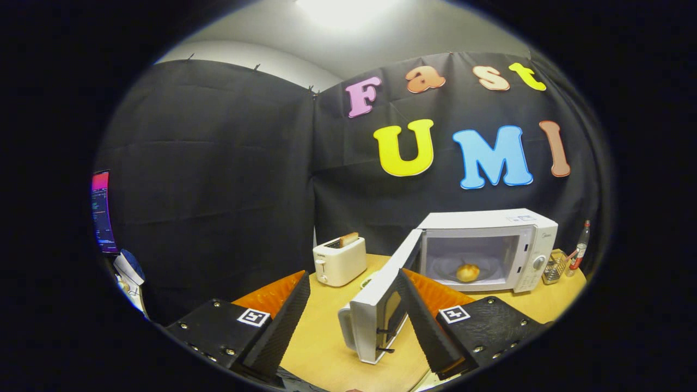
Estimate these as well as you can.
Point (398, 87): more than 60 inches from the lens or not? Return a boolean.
false
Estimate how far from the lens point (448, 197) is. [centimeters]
71.1 centimeters or so.
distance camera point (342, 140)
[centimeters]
About 100.1 centimeters.
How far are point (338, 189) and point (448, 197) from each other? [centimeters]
59.5 centimeters or so.
